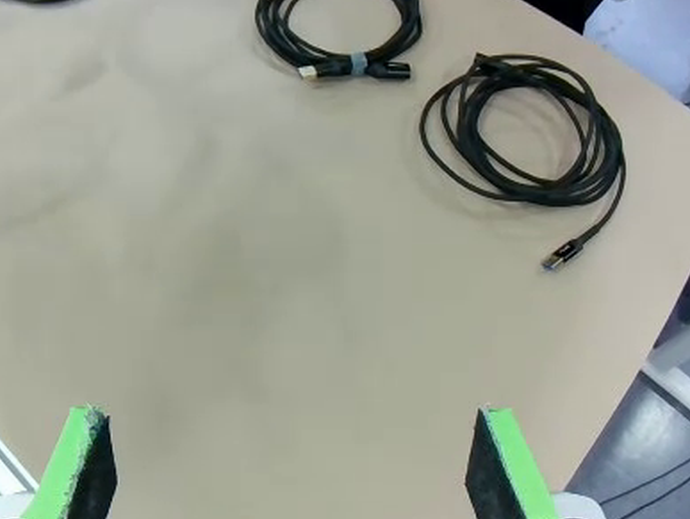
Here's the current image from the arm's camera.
<question>Which of the point at (232, 289) and the point at (186, 66) is at the front, depth-wise?</question>
<answer>I'd say the point at (232, 289).</answer>
<question>Depth of the point at (453, 305) from the viewer?</question>
<answer>Roughly 18in from the viewpoint.</answer>
<question>distance from the point at (453, 305) to the point at (232, 289)?</question>
<answer>Looks like 6in.</answer>
<question>In this picture, how far from the camera is the point at (446, 29)?</question>
<answer>Roughly 22in from the viewpoint.</answer>
<question>what depth is the point at (446, 284) at</question>
<answer>Around 19in.</answer>
<question>What's the spatial distance between the point at (164, 302) and the point at (56, 70)?</question>
<answer>11in</answer>
<question>Along the viewing direction, how far away is the point at (164, 302)?</question>
<answer>Somewhere near 18in.</answer>
